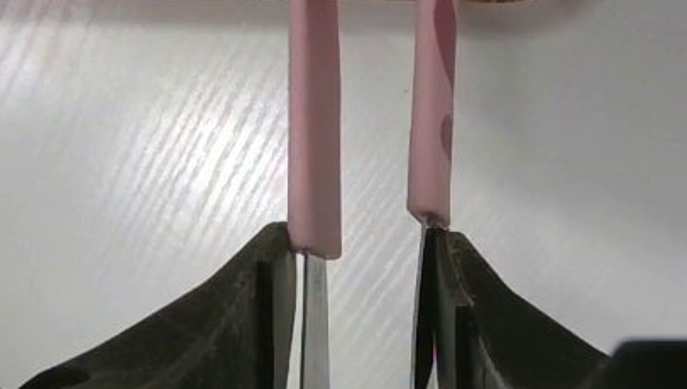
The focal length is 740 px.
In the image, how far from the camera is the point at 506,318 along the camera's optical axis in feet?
0.31

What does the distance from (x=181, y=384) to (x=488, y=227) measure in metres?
0.17

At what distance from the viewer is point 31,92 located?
0.25 m

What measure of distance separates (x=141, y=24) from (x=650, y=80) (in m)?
0.16

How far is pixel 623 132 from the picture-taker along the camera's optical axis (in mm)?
221

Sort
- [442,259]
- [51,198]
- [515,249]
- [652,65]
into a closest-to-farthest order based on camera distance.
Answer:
[442,259]
[652,65]
[515,249]
[51,198]

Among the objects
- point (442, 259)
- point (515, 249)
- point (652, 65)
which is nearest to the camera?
point (442, 259)

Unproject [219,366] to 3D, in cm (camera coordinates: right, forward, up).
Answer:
(-1.3, 8.3, -1.9)

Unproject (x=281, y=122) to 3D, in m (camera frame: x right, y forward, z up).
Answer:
(-0.019, 0.237, 0.023)

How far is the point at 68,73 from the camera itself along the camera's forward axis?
0.24m

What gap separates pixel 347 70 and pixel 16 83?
0.11 metres

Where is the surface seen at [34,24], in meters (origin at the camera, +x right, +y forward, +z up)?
(-0.099, 0.240, 0.055)

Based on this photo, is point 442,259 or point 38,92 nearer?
point 442,259

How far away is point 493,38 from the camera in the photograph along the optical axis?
21.9 cm

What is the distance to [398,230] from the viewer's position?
9.52 inches

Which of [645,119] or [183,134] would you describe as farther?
[183,134]

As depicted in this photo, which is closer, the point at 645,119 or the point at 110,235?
the point at 645,119

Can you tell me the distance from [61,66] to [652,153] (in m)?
0.19

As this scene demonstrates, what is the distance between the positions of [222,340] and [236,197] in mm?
160

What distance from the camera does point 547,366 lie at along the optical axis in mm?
77

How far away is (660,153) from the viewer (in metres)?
0.22

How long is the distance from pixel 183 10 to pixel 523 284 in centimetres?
14.0

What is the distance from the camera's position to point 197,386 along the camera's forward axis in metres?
0.07
